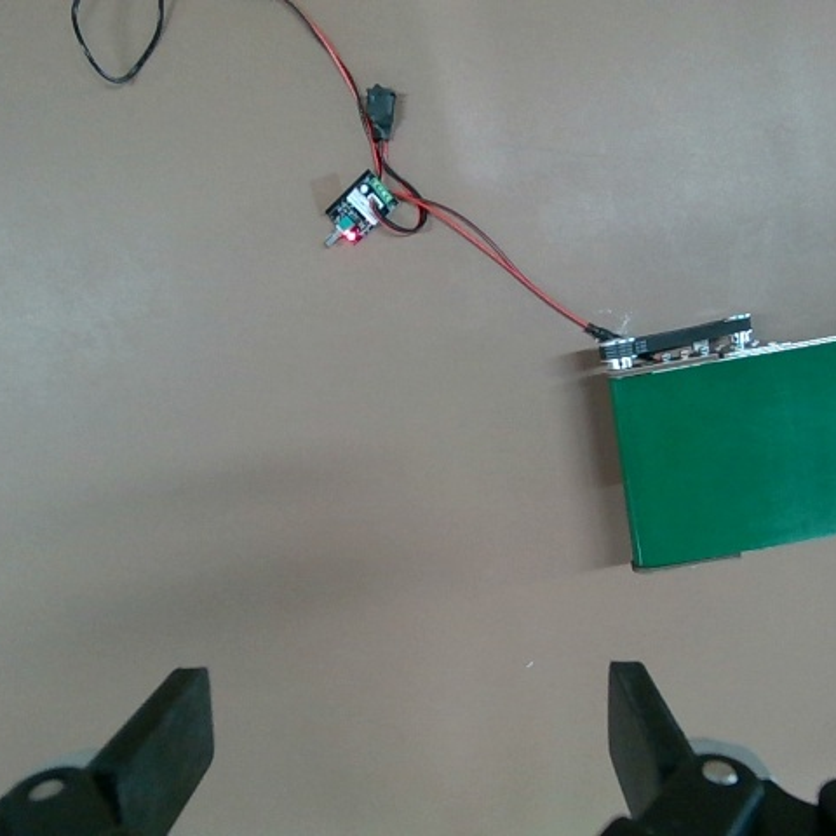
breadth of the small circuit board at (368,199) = 3.4 cm.
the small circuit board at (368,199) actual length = 6.6 cm.
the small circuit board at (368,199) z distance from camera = 53.0 cm.
